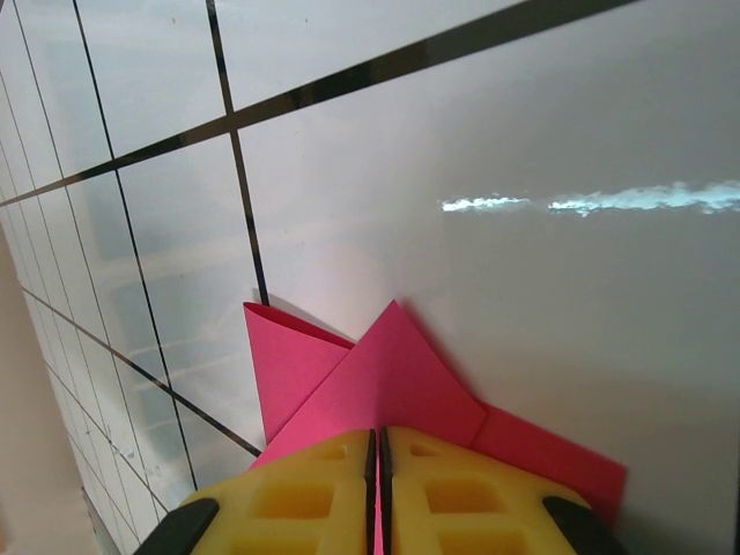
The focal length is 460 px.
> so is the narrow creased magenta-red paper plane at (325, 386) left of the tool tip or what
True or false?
true
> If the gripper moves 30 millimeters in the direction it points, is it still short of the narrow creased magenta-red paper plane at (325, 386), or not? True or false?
false
